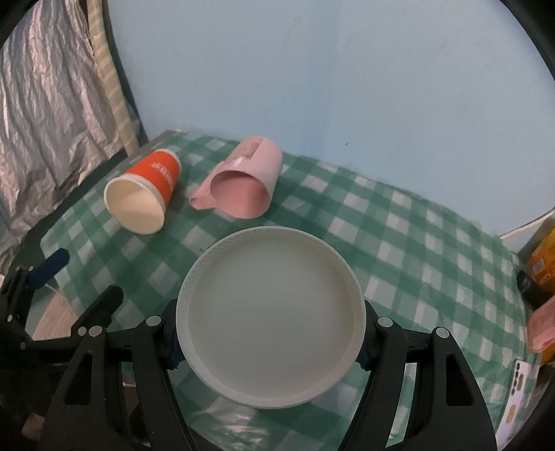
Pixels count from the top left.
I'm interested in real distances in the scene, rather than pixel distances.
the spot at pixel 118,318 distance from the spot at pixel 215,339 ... 7.3 in
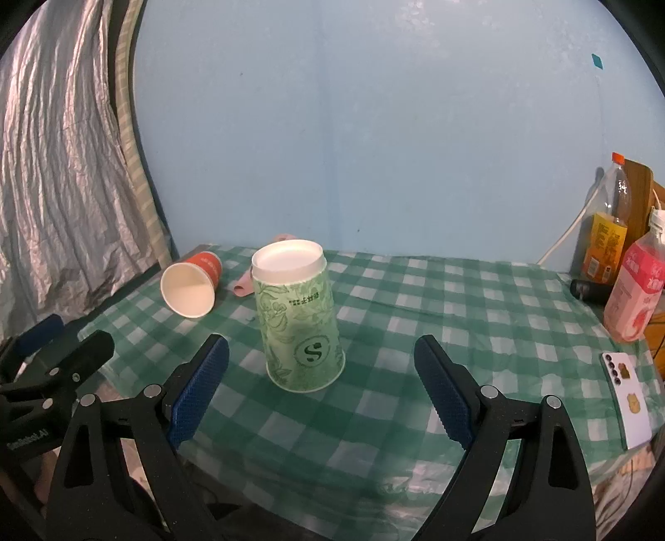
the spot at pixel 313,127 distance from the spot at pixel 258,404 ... 17.0 in
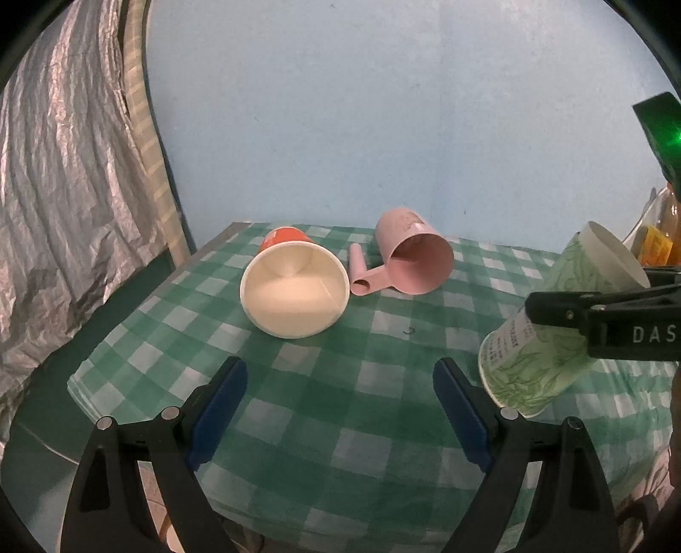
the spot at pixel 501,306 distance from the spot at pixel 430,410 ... 6.6 in
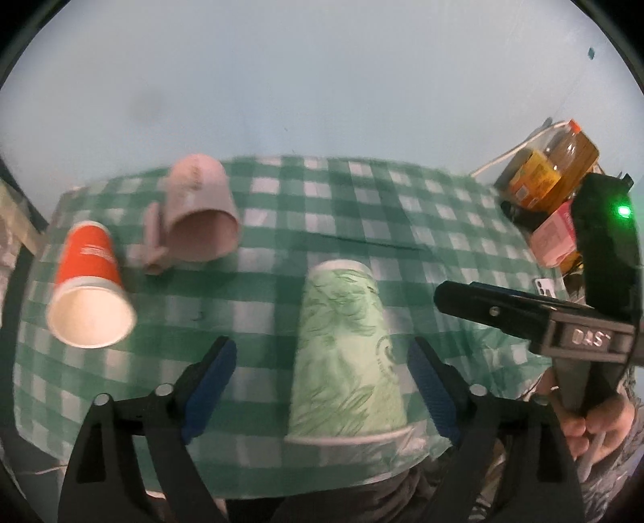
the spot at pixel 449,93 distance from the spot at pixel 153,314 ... 18.3 in
